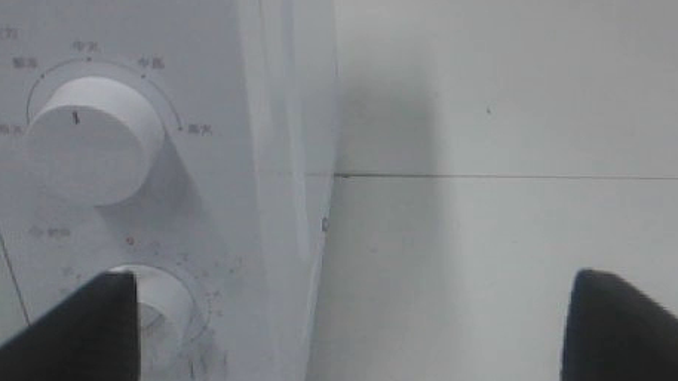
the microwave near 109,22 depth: 21.7 centimeters
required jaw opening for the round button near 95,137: 3.5 centimeters
